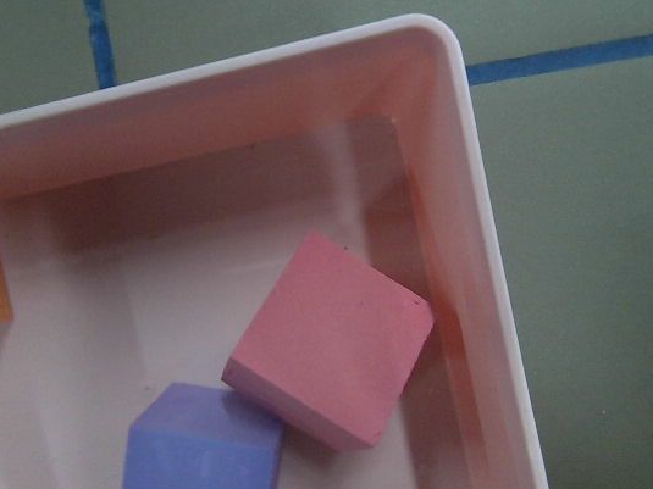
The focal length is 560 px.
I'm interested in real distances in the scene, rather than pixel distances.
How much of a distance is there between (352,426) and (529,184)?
15.2 cm

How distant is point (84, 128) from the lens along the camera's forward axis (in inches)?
8.04

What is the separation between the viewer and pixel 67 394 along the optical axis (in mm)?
290

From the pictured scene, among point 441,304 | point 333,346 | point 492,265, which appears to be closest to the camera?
point 492,265

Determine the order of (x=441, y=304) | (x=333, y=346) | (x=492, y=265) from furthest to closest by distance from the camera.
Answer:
1. (x=441, y=304)
2. (x=333, y=346)
3. (x=492, y=265)

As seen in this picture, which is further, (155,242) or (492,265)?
(155,242)

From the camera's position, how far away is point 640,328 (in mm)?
284

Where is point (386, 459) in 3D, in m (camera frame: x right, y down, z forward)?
(0.030, 0.108, 0.287)

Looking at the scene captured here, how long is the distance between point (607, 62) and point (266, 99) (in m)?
0.175

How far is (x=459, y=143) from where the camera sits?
0.188 meters

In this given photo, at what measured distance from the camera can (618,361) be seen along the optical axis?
285 millimetres

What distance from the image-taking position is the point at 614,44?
27.9 centimetres

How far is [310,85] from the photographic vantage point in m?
0.215

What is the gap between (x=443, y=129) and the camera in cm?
20.5

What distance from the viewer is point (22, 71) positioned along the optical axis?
287 mm

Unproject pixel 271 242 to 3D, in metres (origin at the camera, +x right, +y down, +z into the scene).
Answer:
(-0.028, -0.001, 0.284)

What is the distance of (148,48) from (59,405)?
0.191 m

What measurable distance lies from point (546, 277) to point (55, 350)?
253mm

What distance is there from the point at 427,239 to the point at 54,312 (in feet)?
0.638

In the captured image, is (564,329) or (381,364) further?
(564,329)

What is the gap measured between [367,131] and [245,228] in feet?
0.257

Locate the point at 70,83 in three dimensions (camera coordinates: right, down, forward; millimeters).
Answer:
(-133, -83, 287)

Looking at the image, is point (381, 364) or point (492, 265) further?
point (381, 364)
